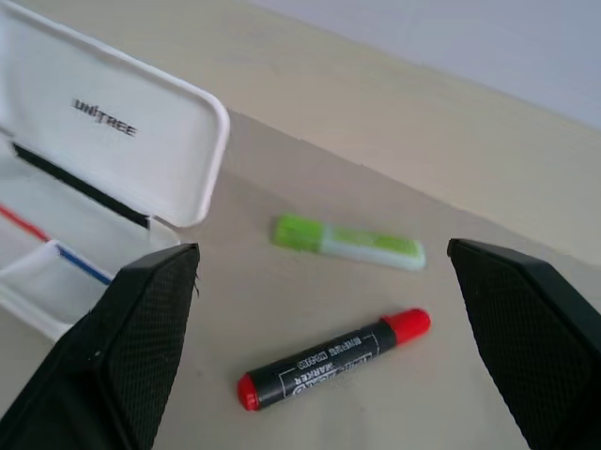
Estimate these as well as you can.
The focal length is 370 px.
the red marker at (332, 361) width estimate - 2 cm
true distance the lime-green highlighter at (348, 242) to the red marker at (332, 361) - 10 cm
